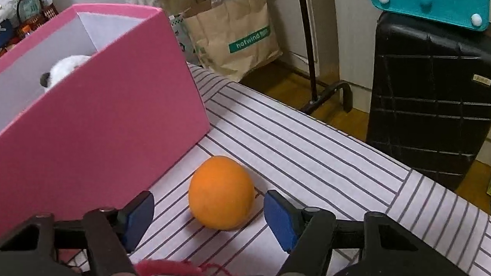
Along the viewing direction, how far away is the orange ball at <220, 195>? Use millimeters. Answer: 159 mm
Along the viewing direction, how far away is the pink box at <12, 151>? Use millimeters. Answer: 139 mm
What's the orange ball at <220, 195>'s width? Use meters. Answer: 0.038 m
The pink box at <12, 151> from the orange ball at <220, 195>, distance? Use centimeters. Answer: 12.5 cm
